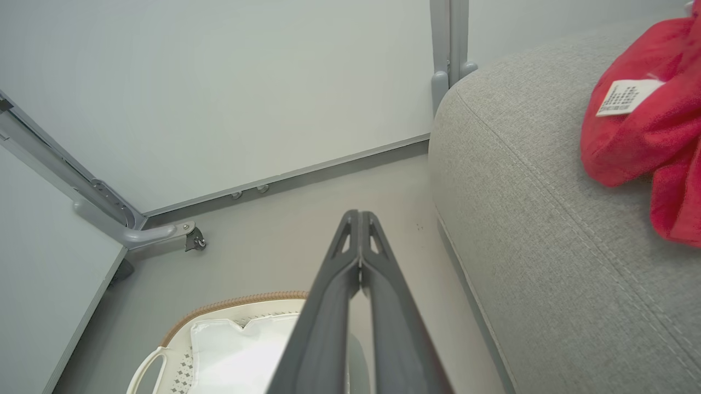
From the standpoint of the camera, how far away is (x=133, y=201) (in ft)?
2.596

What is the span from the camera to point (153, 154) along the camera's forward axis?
69.5 centimetres

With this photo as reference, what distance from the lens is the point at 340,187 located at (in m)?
0.782

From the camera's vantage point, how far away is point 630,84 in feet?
0.513

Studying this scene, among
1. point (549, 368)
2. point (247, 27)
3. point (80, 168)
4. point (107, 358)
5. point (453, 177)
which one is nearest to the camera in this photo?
point (549, 368)

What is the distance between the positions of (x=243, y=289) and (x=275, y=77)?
49.2 centimetres

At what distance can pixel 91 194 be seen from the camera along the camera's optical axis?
0.708 m

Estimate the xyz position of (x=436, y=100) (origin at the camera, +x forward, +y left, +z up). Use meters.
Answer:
(0.660, -0.214, 0.233)

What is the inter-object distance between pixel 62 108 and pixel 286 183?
563 mm

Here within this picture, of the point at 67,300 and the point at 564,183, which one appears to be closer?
the point at 564,183

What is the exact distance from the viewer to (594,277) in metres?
0.176

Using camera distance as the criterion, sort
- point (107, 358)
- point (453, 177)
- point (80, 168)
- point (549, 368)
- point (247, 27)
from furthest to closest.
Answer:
point (80, 168) > point (107, 358) > point (247, 27) > point (453, 177) > point (549, 368)

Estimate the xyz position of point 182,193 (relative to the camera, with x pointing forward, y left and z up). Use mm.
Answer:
(792, 496, 5)

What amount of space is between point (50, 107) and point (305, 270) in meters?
0.700

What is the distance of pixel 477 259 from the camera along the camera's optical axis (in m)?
0.317

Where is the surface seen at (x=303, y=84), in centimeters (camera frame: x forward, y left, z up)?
(61.2, 10.5, 25.4)

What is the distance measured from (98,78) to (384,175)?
27.66 inches

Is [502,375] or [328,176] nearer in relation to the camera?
[502,375]

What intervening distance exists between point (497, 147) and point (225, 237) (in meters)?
0.729

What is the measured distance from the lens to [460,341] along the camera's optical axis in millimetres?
438

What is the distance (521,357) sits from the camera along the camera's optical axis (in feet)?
0.838

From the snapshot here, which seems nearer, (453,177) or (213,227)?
(453,177)

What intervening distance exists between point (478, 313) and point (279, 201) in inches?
23.46
